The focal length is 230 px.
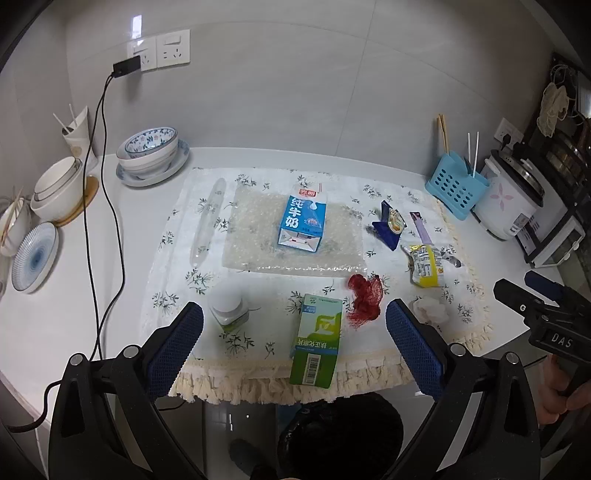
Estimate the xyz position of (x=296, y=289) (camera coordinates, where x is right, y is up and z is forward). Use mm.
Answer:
(5, -68, 328)

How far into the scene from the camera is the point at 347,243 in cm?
39.2

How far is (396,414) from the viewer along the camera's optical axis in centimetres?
38.0

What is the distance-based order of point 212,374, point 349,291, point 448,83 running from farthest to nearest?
point 448,83, point 349,291, point 212,374

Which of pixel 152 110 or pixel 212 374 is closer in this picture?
pixel 212 374

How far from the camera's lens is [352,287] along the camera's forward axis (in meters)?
0.327

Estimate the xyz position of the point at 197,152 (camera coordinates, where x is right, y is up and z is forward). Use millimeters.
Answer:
(-251, 236, 525)

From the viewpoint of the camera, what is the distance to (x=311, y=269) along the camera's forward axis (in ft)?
1.150

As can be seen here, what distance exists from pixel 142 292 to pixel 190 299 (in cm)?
8.5

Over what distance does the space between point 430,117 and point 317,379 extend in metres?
0.647

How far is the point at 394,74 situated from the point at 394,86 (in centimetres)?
3.3

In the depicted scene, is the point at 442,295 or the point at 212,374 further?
the point at 442,295

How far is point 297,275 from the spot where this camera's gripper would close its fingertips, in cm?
21.2

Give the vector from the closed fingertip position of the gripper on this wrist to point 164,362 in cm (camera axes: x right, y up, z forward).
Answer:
(-4.8, -1.0, -6.4)

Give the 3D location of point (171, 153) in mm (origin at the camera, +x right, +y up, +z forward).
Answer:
(-265, 194, 418)

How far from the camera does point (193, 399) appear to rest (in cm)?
20.9

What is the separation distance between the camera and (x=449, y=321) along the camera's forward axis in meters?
0.320

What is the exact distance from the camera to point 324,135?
0.533m

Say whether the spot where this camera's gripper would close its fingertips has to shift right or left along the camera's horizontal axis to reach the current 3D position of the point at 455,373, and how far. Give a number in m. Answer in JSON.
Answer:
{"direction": "right", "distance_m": 0.053}

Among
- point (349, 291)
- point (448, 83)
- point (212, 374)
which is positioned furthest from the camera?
point (448, 83)

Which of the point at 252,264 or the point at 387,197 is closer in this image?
the point at 252,264

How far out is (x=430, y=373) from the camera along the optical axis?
61 mm

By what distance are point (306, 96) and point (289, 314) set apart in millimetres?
461

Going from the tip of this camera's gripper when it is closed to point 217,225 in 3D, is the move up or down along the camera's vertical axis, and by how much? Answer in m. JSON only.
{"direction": "up", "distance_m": 0.065}

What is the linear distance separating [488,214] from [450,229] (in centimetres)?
18.4

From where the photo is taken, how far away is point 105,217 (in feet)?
1.175

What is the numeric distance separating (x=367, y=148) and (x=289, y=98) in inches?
9.89
